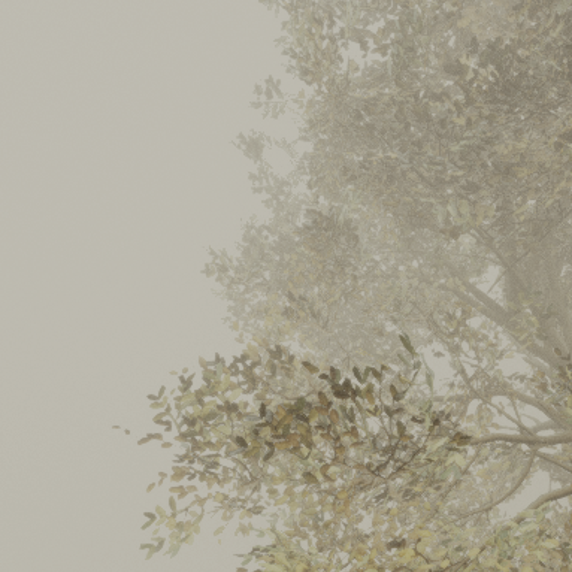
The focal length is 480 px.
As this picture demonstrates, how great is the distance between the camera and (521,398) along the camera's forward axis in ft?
23.3

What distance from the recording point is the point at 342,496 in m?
3.68

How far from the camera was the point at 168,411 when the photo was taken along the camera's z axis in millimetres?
4437

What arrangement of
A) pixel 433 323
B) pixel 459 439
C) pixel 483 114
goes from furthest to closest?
pixel 433 323 → pixel 483 114 → pixel 459 439

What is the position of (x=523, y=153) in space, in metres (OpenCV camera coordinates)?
(2.91, -1.59, 5.79)

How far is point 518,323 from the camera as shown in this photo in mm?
7976

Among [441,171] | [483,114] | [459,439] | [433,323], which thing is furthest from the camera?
[433,323]

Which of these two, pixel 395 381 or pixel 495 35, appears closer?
pixel 495 35

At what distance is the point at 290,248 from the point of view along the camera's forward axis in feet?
30.8

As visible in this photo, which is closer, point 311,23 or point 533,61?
point 533,61

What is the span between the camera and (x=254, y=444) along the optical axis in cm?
368

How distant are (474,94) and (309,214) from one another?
3181 mm

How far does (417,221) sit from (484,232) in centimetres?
110

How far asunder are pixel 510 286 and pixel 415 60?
417 cm

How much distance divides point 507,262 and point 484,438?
3.30 metres

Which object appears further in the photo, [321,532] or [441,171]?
[441,171]

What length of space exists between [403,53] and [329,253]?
252cm

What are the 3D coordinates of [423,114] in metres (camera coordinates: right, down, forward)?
(1.69, -2.04, 5.92)

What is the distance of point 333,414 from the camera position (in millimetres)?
3641

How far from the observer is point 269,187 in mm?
10075

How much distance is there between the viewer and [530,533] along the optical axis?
4.08 m

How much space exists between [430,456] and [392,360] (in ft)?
12.6

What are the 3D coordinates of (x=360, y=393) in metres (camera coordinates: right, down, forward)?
(0.60, 0.88, 3.72)
